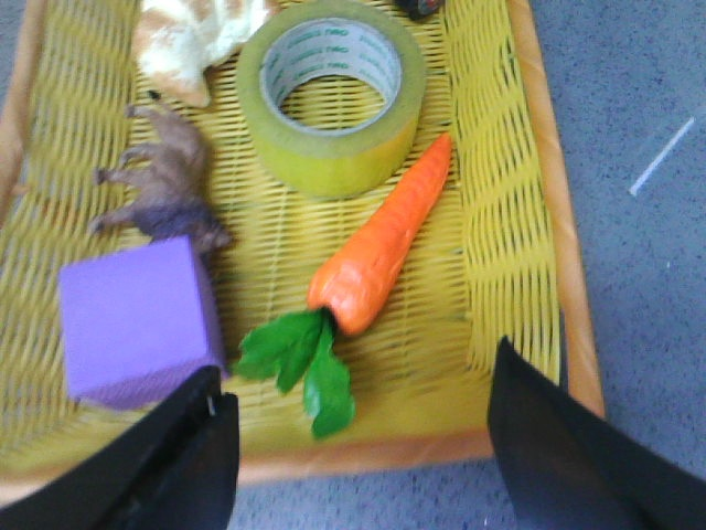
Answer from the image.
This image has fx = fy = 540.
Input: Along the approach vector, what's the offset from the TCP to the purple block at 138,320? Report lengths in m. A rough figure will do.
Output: ~0.12 m
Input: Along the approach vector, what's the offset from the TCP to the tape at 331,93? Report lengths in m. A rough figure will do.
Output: ~0.29 m
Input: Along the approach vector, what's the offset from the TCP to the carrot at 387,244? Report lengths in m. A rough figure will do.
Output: ~0.18 m
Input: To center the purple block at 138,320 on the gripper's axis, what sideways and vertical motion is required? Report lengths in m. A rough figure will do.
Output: Left 0.10 m and down 0.04 m
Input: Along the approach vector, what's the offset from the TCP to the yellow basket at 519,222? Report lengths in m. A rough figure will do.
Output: ~0.18 m
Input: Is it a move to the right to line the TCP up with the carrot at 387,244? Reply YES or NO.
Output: YES
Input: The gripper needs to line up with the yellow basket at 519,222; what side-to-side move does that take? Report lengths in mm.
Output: Right 86 mm
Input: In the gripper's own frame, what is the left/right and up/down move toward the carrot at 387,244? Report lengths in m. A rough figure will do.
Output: Right 0.02 m and down 0.03 m
